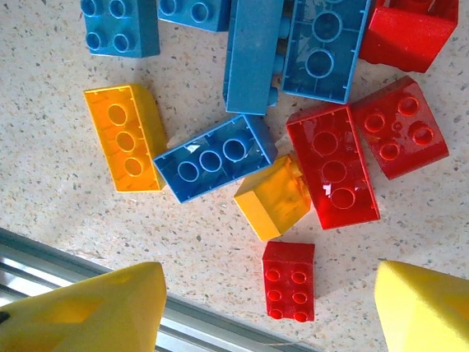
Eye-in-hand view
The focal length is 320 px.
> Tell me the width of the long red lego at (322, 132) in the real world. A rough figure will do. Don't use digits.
Three centimetres
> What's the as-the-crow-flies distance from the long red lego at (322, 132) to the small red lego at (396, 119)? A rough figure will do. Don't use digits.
Three centimetres
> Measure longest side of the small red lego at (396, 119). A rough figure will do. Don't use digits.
Four centimetres
